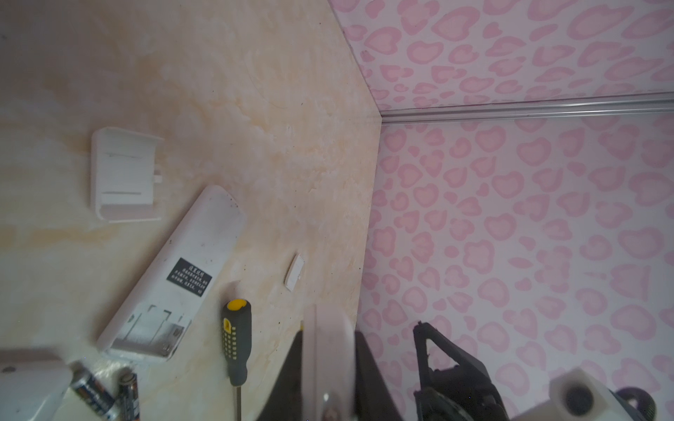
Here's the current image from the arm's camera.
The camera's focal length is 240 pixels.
Q1. Given the held remote at column 328, row 365 and the spot at pixel column 395, row 215, return the one farther from the camera. Answer in a sentence.
A1. I'd go with the spot at pixel column 395, row 215.

Q2. Is the batteries at column 93, row 391 at a shallower depth than the screwdriver at column 236, row 343?
A2. yes

Q3. Tell me if the spot at pixel column 531, row 332 is beyond 1000mm from the camera.
A3. no

Q4. Quick check: how far is the batteries at column 93, row 391 from the screwdriver at column 236, row 343, in millimetres? Answer in a sentence.
A4. The distance is about 106mm.

Q5. Work out how far the spot at pixel column 548, row 75 is from the camera's viewpoint. Give it in millimetres. Answer in a sentence.
A5. It's roughly 520mm from the lens.

